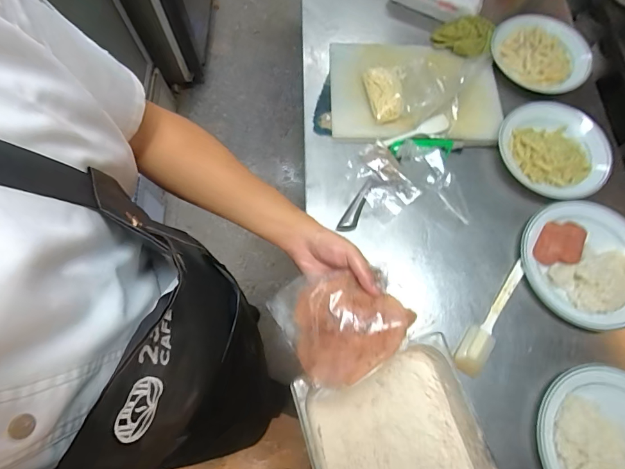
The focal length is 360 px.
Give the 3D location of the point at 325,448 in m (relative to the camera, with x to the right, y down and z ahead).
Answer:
(0.020, 0.342, 0.568)

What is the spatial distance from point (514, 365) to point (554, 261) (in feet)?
0.70

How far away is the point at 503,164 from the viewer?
0.76 metres

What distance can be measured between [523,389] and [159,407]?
0.61 m

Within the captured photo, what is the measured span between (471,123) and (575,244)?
0.32 meters

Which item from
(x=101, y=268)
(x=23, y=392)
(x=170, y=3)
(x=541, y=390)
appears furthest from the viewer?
(x=170, y=3)

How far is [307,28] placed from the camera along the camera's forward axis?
0.93 meters

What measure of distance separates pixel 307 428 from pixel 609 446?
0.48m

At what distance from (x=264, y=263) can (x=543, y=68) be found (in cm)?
115.1

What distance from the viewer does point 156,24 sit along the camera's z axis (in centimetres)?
146.9

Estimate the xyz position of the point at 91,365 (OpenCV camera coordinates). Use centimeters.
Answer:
(-14.0, 8.3, 22.5)

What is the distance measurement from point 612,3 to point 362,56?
1.40m

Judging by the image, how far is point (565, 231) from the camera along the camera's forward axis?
0.70 metres

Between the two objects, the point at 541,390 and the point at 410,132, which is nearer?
the point at 541,390

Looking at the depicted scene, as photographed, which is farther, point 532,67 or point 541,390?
point 532,67

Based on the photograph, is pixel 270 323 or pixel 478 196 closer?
pixel 478 196

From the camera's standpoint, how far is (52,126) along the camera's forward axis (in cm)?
22.1

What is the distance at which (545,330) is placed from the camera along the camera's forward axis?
0.66m

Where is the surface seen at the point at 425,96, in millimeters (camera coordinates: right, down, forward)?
(237, -288, 745)

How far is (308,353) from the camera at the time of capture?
0.46 meters

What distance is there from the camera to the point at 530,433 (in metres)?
0.60

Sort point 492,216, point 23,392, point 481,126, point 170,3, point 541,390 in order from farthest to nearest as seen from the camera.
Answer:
point 170,3 > point 481,126 > point 492,216 > point 541,390 > point 23,392

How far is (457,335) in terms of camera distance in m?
0.66
